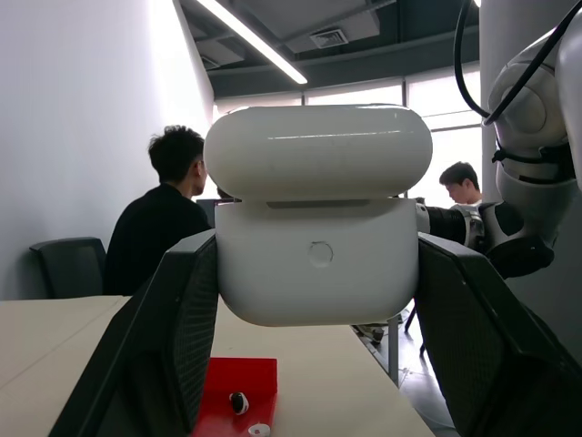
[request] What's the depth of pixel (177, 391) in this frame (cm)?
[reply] about 6.4cm
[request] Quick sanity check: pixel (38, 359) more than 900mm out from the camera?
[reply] no
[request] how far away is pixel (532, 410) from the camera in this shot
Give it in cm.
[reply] about 6.1cm
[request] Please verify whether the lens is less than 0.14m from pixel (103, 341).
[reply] yes
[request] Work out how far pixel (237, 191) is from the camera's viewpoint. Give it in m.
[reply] about 0.081m
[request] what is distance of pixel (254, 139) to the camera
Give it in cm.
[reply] about 7.5cm
